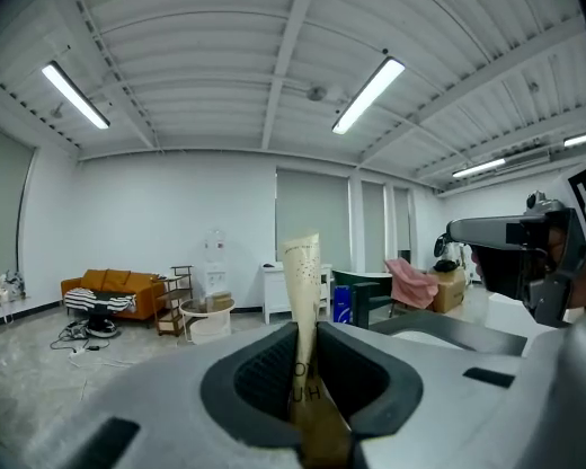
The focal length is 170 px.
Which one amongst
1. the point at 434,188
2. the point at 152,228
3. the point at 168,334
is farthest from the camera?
the point at 434,188

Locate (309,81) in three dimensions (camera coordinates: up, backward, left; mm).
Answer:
(1656, -1481, -148)

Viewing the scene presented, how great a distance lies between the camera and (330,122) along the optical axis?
2244 millimetres

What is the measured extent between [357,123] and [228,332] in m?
3.303

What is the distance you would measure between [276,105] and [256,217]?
1.700 m

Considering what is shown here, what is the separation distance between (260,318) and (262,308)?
1.010 feet

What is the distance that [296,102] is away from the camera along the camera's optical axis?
6.149 feet

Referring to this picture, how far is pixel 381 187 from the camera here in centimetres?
363.0

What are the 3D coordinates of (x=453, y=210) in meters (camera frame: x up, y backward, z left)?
(0.730, -3.620, -4.503)

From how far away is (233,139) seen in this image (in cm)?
260.4

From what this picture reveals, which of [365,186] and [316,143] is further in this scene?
[365,186]

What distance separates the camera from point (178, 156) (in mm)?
2567

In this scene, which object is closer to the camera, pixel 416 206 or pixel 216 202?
pixel 216 202

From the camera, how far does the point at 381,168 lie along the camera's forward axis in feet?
10.655

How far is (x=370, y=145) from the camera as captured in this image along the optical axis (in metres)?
2.751

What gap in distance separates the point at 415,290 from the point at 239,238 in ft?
9.090

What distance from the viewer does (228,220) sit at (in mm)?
2726

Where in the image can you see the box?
(303, 290)
